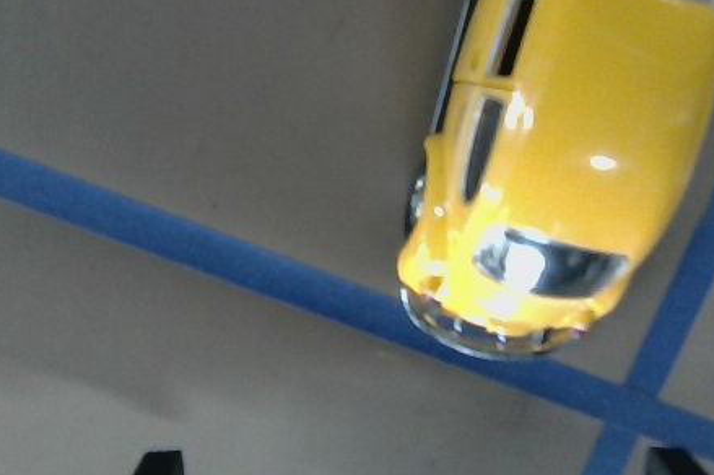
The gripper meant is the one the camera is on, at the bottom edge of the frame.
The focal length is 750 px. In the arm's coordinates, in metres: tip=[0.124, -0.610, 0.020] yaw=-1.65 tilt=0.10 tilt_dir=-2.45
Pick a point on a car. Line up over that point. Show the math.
Car: at (586, 65)
Going straight down, the gripper lands at: (403, 411)
Error right in the picture: about 0.025 m
Error up in the picture: about 0.083 m
Picture right, in the arm's axes = (cos(yaw), sin(yaw)) = (cos(-1.65), sin(-1.65)) = (-0.079, -0.997)
Picture up, in the arm's axes = (-sin(yaw), cos(yaw)) = (0.997, -0.079)
Move = error right * picture right + error up * picture up = 0.025 * (-0.079, -0.997) + 0.083 * (0.997, -0.079) = (0.081, -0.031) m
New position = tip + move = (0.124, -0.610) + (0.081, -0.031) = (0.205, -0.641) m
Length of the move = sqrt(0.081^2 + (-0.031)^2) = 0.087 m
Lined up before the move (within 0.02 m)? 0.087 >= 0.02, so no
